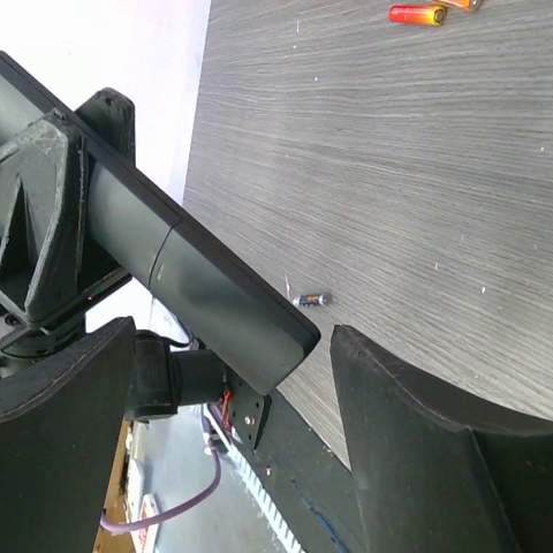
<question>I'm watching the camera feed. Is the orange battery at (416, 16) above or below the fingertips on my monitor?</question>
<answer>The orange battery at (416, 16) appears above the fingertips in the image.</answer>
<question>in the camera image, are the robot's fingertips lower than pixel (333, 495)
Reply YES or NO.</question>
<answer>NO.</answer>
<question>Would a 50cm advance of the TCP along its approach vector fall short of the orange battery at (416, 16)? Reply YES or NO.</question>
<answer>NO.</answer>
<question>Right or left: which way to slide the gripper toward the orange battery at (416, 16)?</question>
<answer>Right, no doubt.</answer>
